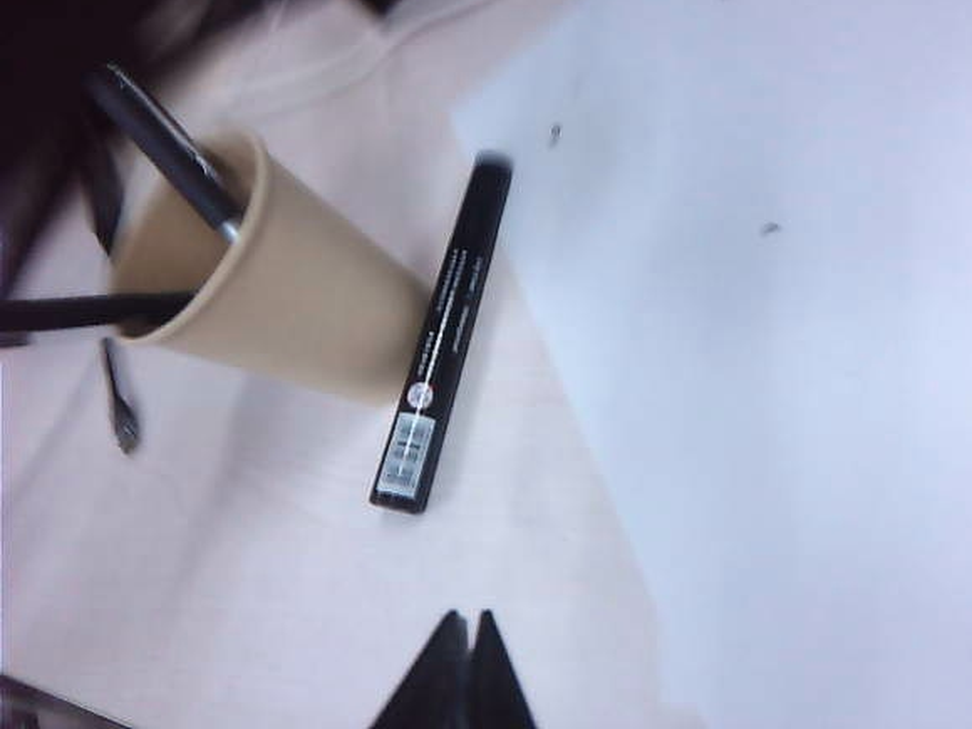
range to the slim black marker near <411, 456>	25.0 cm
lateral correction for the slim black marker near <411, 456>	left
